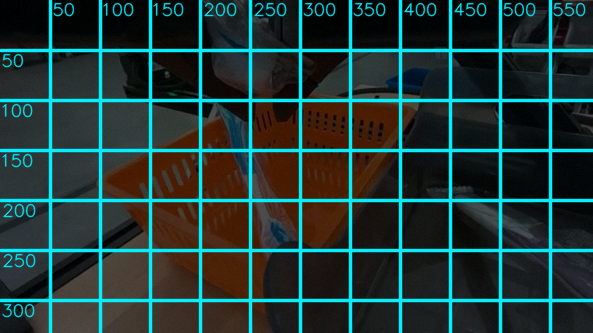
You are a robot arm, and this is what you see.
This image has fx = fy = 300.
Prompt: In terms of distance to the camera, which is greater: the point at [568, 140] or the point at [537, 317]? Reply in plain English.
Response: I'd go with the point at [568, 140].

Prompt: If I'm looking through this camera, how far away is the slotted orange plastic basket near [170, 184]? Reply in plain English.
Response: 17.1cm from the camera.

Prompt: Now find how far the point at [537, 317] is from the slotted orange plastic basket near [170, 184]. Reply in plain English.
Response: Close to 18.9cm.

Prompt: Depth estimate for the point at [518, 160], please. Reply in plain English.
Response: It's roughly 18.2cm from the lens.

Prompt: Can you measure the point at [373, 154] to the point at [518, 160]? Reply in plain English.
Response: 8.7cm

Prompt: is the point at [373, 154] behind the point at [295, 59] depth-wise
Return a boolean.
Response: True

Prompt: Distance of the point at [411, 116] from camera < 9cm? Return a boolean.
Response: False

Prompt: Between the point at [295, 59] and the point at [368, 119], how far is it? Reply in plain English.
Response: I'd say 15.5cm.

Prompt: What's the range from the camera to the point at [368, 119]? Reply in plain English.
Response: 20.9cm or so.

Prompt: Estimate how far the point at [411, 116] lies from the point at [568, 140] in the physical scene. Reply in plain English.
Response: Looks like 8.5cm.

